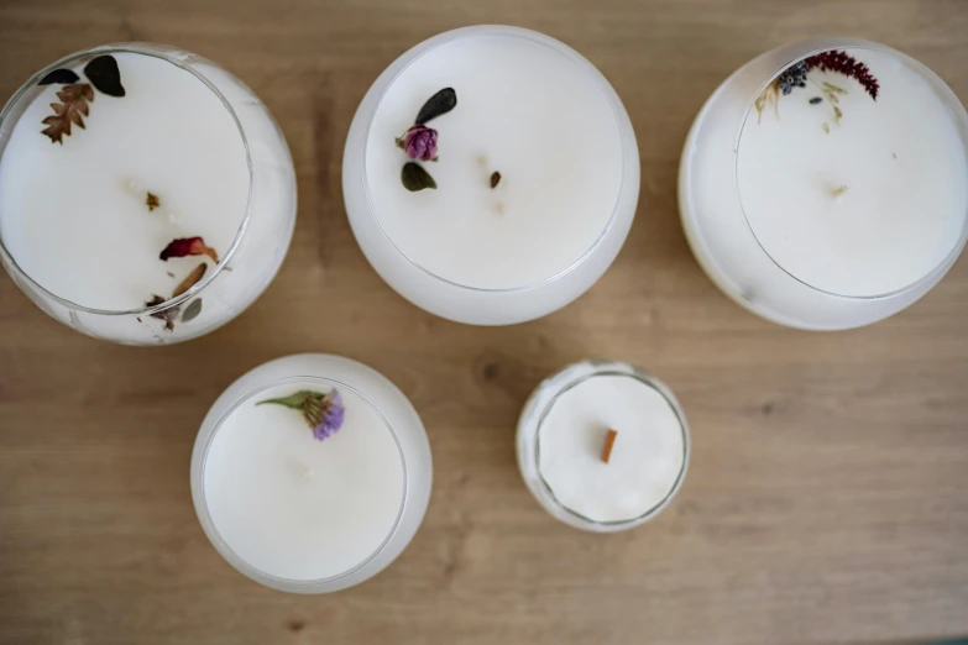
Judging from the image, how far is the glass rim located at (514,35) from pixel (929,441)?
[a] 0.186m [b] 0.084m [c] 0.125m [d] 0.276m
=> d
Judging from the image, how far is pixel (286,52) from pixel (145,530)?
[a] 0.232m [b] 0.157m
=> a
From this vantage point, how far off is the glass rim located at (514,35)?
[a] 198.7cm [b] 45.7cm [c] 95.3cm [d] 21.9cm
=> b
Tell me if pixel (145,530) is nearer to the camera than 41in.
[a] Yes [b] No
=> a
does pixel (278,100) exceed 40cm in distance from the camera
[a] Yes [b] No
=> a
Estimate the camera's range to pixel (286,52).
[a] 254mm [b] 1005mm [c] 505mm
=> c
